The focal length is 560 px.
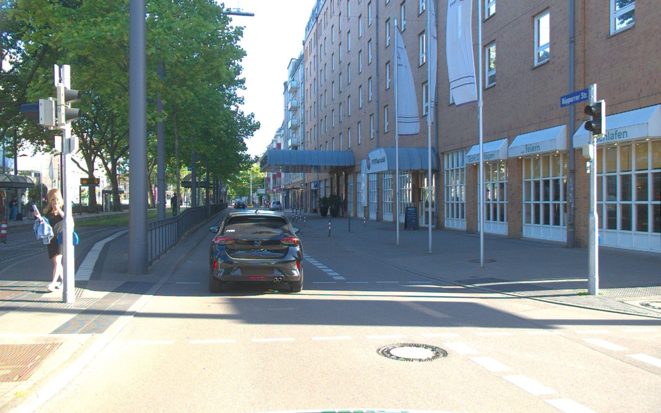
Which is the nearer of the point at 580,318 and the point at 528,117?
the point at 580,318

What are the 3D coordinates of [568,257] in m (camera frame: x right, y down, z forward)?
(6.09, 1.35, 14.55)

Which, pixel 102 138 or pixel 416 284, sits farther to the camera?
pixel 102 138

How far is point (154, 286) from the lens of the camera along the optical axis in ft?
33.8

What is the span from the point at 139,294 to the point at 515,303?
248 inches

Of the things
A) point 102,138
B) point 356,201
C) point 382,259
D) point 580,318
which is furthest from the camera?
point 102,138

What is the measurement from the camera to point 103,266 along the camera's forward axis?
40.7 ft

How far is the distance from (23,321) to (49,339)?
1.51 metres

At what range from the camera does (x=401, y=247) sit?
1918cm

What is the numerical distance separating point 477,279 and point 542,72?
10550 millimetres

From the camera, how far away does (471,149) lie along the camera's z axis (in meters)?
24.6

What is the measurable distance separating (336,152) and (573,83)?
3138 centimetres

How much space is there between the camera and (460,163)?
26.7 metres

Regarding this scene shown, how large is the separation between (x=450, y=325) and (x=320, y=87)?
199 ft

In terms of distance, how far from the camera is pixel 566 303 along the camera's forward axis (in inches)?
364

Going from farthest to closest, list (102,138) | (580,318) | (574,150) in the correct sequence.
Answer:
(102,138) → (574,150) → (580,318)

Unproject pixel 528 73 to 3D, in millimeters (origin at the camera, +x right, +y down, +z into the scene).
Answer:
(7021, -4497, 20237)

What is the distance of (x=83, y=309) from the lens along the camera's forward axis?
7.87 m

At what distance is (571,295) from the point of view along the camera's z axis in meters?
9.79

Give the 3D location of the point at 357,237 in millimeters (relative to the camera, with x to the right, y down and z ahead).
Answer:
(926, 1433, 23997)

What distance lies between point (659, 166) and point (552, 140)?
3929mm

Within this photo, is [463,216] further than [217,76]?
Yes

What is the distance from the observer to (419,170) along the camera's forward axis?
32.3 m
